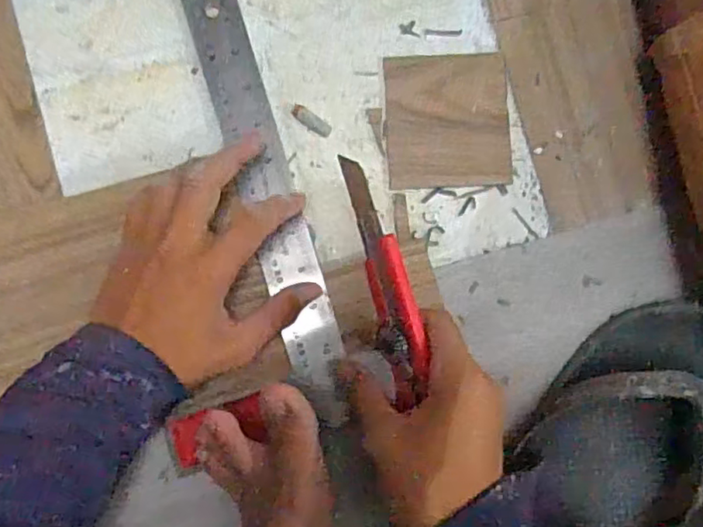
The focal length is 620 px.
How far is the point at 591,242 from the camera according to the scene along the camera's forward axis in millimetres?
413

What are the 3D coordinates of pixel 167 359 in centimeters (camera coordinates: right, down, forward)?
(-10.4, 5.4, 35.7)

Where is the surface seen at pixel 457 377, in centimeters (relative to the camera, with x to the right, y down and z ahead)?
(5.6, 6.0, 32.4)

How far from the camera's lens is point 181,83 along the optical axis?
0.42 meters

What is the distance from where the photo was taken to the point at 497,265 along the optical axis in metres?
0.42

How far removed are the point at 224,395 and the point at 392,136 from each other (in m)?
0.20

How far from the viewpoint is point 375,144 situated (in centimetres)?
42.0

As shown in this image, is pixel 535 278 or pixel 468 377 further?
pixel 535 278

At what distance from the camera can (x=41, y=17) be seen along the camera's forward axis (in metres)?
0.42

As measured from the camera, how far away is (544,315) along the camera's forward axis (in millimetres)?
410

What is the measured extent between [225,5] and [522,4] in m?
0.20

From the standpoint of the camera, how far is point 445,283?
0.41 metres

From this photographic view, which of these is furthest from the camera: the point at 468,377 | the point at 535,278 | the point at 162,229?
the point at 535,278

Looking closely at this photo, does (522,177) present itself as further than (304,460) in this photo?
Yes

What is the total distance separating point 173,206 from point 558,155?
25.6 cm

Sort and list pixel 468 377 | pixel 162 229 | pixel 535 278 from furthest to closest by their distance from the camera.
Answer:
1. pixel 535 278
2. pixel 162 229
3. pixel 468 377

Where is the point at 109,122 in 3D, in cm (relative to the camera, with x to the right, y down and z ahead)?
(-16.1, -9.4, 42.3)

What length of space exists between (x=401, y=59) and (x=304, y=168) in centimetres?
9.9

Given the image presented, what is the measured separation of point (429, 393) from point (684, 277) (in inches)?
7.64

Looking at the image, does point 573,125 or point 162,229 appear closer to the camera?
point 162,229

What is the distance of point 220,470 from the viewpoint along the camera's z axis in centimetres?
37.2

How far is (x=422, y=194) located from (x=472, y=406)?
15.7 centimetres

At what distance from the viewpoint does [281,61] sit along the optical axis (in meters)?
0.42
